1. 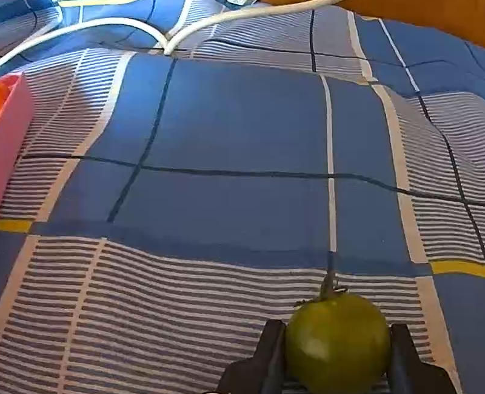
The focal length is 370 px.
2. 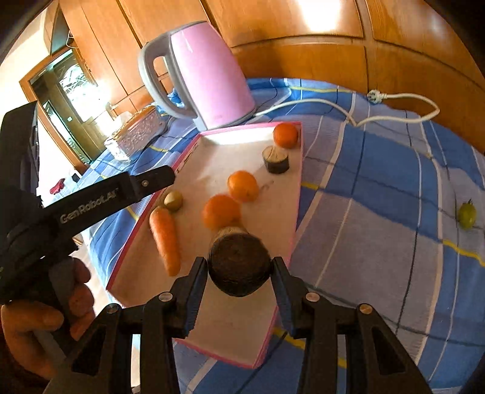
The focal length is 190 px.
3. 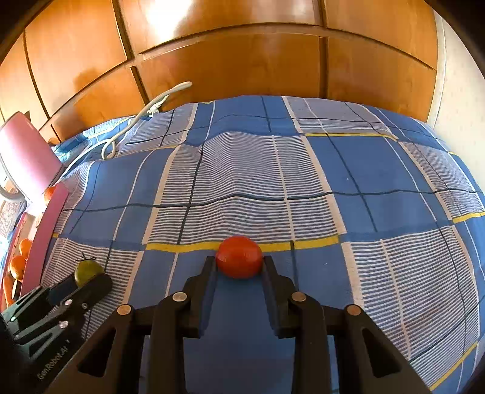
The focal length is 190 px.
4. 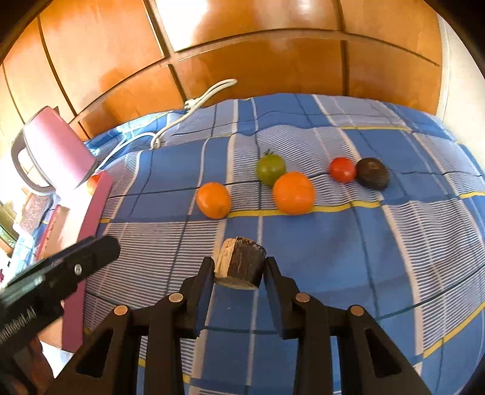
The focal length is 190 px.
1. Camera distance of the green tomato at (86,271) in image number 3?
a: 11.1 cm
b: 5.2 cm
a
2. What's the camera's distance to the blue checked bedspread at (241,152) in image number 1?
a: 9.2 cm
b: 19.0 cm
b
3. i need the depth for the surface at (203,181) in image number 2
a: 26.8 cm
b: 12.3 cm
a
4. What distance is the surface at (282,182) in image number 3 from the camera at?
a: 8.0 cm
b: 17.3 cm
b
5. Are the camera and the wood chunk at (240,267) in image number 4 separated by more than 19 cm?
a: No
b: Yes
a
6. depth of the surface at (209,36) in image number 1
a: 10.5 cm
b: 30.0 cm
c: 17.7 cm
b
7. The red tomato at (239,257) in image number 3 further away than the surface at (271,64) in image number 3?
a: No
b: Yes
a
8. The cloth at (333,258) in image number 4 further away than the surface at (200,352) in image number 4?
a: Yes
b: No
a
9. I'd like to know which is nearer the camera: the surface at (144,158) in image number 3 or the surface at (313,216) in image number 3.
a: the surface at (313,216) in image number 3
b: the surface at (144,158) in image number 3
a
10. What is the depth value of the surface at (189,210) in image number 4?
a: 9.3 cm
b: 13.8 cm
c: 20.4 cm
c
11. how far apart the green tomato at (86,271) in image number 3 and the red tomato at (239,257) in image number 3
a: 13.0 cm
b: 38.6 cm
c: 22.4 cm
a
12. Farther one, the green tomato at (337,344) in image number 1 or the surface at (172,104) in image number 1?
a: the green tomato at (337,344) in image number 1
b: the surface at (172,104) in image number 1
b
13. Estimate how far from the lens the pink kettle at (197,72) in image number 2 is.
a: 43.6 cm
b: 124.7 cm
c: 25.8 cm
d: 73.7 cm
c
